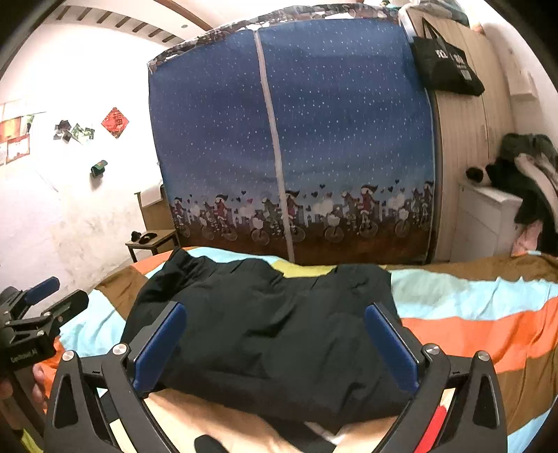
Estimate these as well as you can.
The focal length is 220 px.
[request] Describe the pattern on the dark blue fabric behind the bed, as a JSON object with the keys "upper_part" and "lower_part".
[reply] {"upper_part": "small light specks like stars", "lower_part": "a row of cartoon figures with bicycles and small hearts"}
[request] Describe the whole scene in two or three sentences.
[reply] A black garment lies spread out on a bed with a colourful sheet, with black and blue gripper arms reaching in from the left and the bottom. Behind it stands a large panel covered in dark blue patterned fabric, with a small stool to its left and a black bag hanging at the upper right. The walls are white, with a few small decorations on the left one and more dark clothing piled on the right.
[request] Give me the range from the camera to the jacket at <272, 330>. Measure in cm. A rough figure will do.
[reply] about 27cm
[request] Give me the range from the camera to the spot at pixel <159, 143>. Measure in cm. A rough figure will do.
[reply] about 107cm
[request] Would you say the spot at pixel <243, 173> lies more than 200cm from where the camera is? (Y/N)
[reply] N
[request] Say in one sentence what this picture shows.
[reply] Robotic grippers are positioned around a black garment laid out on a multicoloured bed in a white-walled room.
